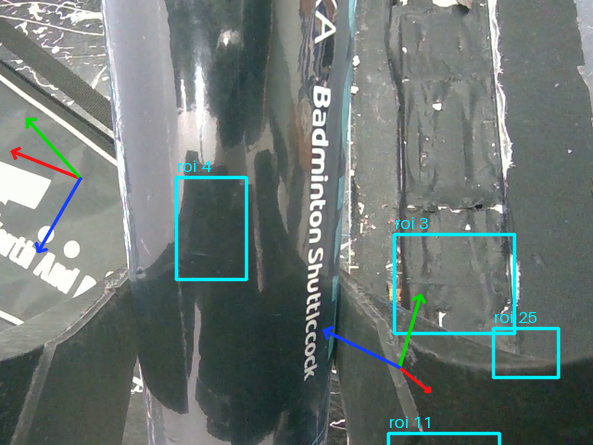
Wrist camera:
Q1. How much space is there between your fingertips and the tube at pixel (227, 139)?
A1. Something like 0.070 metres.

